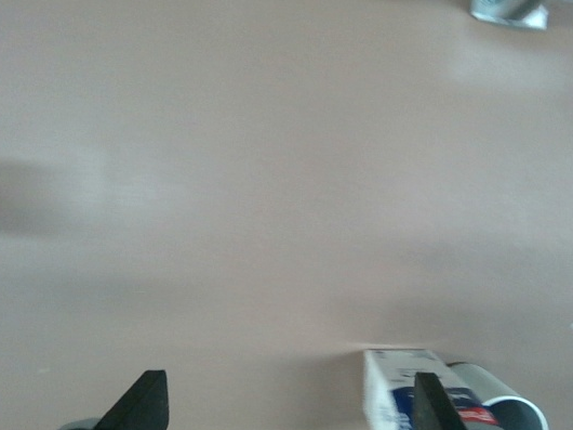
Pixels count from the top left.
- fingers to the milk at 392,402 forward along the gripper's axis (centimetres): 19.1
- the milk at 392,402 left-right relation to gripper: right
